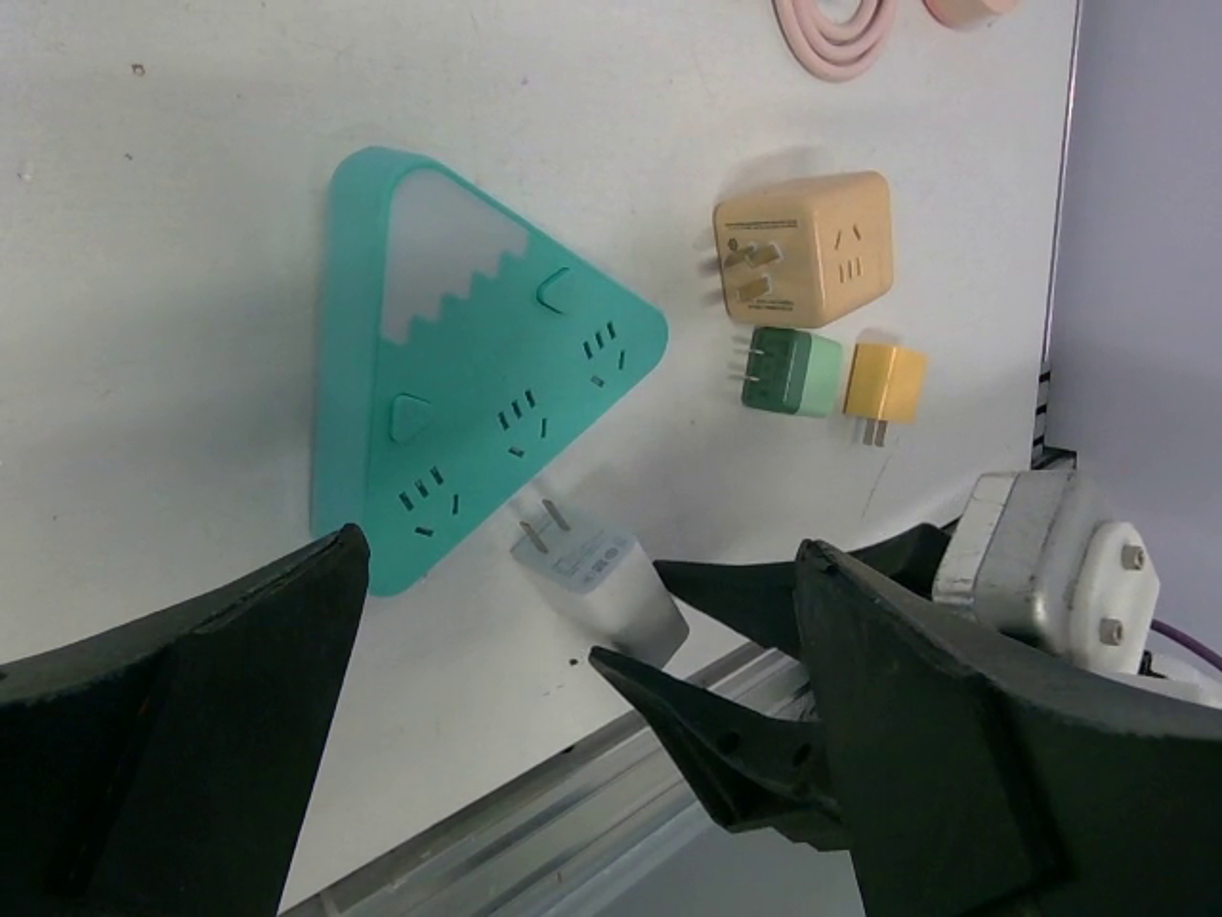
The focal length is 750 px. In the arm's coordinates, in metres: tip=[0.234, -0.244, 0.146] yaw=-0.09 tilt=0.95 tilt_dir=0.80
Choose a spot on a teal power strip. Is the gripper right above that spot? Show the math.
Teal power strip: at (478, 344)
Going straight down, the gripper lands at: (373, 472)
Error right in the image ~ 0.034 m
Error up in the image ~ 0.036 m
Image right, in the arm's axes = (cos(yaw), sin(yaw)) = (cos(-0.09), sin(-0.09)) = (0.996, -0.090)
Image up, in the arm's axes = (-sin(yaw), cos(yaw)) = (0.090, 0.996)
Move = error right * image right + error up * image up = 0.034 * (0.996, -0.090) + 0.036 * (0.090, 0.996) = (0.037, 0.033) m
Goal = tip + move = (0.234, -0.244) + (0.037, 0.033) = (0.271, -0.211) m
Length of the move = sqrt(0.037**2 + 0.033**2) = 0.050 m
Lined up (within 0.02 m)? 0.050 >= 0.02, so no
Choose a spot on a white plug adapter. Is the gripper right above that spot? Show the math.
White plug adapter: at (592, 572)
Going straight down, the gripper lands at: (373, 472)
Error right in the image ~ 0.079 m
Error up in the image ~ -0.047 m
Image right, in the arm's axes = (cos(yaw), sin(yaw)) = (cos(-0.09), sin(-0.09)) = (0.996, -0.090)
Image up, in the arm's axes = (-sin(yaw), cos(yaw)) = (0.090, 0.996)
Move = error right * image right + error up * image up = 0.079 * (0.996, -0.090) + (-0.047) * (0.090, 0.996) = (0.074, -0.054) m
Goal = tip + move = (0.234, -0.244) + (0.074, -0.054) = (0.308, -0.298) m
Length of the move = sqrt(0.074**2 + (-0.054)**2) = 0.092 m
Lined up (within 0.02 m)? 0.092 >= 0.02, so no
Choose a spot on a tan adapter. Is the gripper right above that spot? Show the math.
Tan adapter: at (804, 243)
Going straight down, the gripper lands at: (373, 472)
Error right in the image ~ 0.180 m
Error up in the image ~ 0.074 m
Image right, in the arm's axes = (cos(yaw), sin(yaw)) = (cos(-0.09), sin(-0.09)) = (0.996, -0.090)
Image up, in the arm's axes = (-sin(yaw), cos(yaw)) = (0.090, 0.996)
Move = error right * image right + error up * image up = 0.180 * (0.996, -0.090) + 0.074 * (0.090, 0.996) = (0.186, 0.058) m
Goal = tip + move = (0.234, -0.244) + (0.186, 0.058) = (0.420, -0.186) m
Length of the move = sqrt(0.186**2 + 0.058**2) = 0.195 m
Lined up (within 0.02 m)? 0.195 >= 0.02, so no
